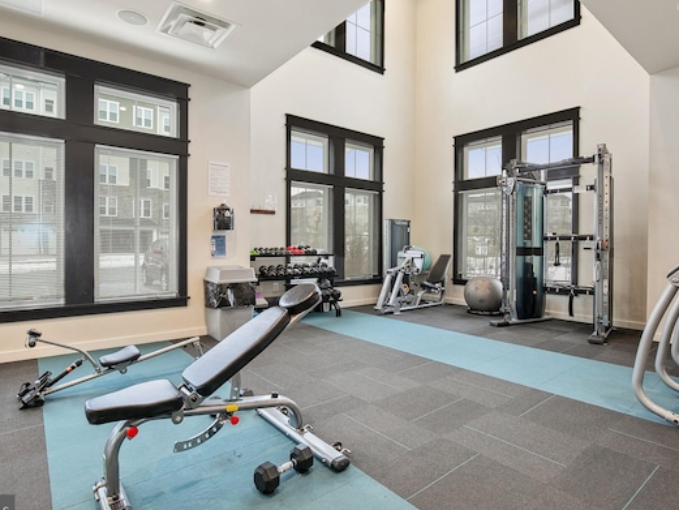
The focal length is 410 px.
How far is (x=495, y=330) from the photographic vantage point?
5.23 meters

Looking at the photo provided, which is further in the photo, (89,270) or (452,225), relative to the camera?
(452,225)

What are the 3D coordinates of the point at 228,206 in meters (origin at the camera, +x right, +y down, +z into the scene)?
(-1.35, -0.59, 4.95)

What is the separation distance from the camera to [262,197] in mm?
6030

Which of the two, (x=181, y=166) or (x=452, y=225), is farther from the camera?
(x=452, y=225)

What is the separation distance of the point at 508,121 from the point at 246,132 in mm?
4275

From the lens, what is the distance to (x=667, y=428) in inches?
97.5

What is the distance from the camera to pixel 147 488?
1.90m

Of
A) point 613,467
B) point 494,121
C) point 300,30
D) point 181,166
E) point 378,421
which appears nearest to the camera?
point 613,467

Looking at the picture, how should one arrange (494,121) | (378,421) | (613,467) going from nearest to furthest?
(613,467), (378,421), (494,121)

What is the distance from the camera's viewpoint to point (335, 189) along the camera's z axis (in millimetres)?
6890

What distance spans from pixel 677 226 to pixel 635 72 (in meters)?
2.22

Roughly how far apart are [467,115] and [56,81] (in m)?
6.09

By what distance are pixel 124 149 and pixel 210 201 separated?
3.44 ft

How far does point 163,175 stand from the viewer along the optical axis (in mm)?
4615

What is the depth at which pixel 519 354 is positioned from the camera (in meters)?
4.14

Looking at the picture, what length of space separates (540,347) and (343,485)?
3.29 metres

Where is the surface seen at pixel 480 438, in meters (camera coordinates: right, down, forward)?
(0.81, 1.06, 2.36)

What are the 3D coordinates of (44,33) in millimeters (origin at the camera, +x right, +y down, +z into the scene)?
(-2806, -2115, 3827)

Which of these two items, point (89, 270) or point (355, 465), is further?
point (89, 270)

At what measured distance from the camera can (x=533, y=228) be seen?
569 cm

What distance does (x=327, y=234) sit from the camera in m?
6.96

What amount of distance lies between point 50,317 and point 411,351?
3.58m
